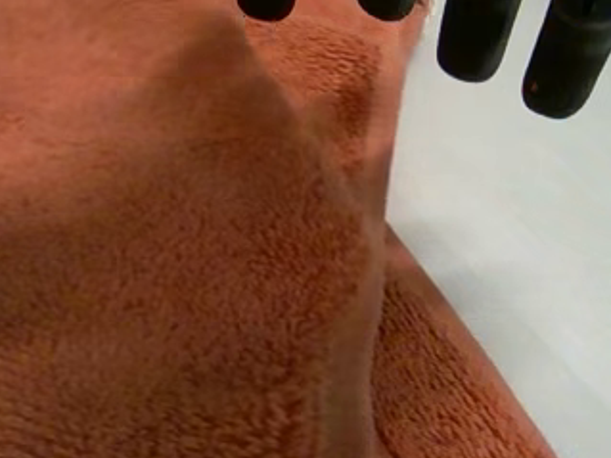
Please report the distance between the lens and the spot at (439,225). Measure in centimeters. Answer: ~25.8 centimeters
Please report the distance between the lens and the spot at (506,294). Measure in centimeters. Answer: ~23.8 centimeters
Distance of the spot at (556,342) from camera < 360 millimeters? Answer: Yes
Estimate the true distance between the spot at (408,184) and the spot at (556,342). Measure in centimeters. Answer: ~7.8 centimeters
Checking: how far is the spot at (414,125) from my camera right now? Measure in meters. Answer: ~0.316 meters
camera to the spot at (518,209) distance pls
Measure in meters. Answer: ~0.284 meters
